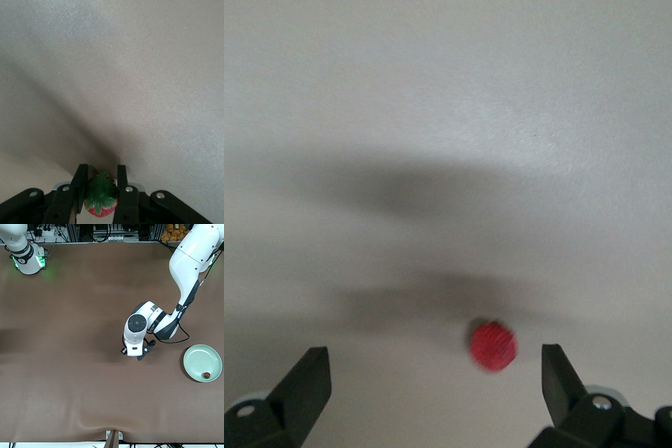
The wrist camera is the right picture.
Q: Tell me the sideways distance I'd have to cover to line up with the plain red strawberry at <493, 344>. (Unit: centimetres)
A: 3.3 cm right
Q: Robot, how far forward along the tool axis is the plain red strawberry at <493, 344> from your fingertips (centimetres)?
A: 7.1 cm
